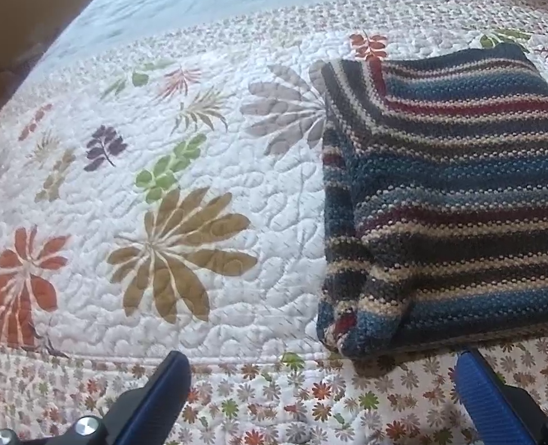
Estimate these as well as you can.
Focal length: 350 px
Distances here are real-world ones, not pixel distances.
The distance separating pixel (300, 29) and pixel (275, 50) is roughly 9 centimeters.
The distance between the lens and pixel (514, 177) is 20 centimeters.
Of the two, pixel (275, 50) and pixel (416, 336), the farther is pixel (275, 50).
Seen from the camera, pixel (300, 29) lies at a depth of 52 centimeters.
